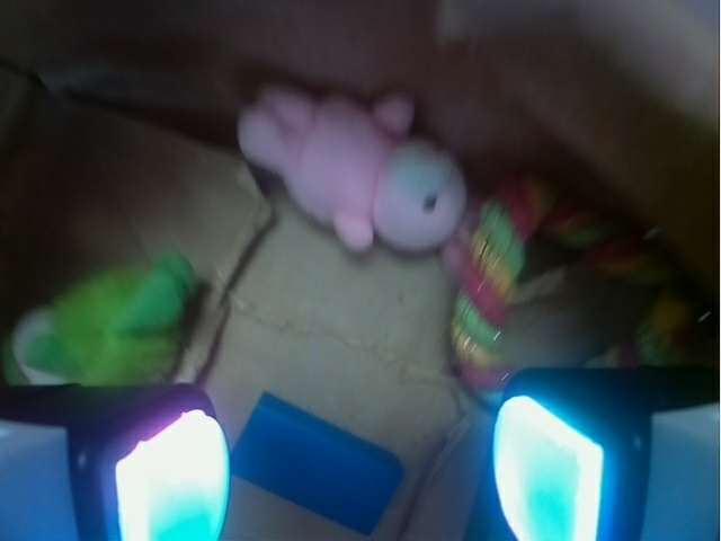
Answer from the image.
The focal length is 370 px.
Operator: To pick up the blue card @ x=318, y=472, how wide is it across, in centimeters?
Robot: Maybe 3.2 cm.
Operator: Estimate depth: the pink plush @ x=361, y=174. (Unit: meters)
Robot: About 0.123 m from the camera.
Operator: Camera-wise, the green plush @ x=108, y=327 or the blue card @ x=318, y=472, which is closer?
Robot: Looks like the green plush.
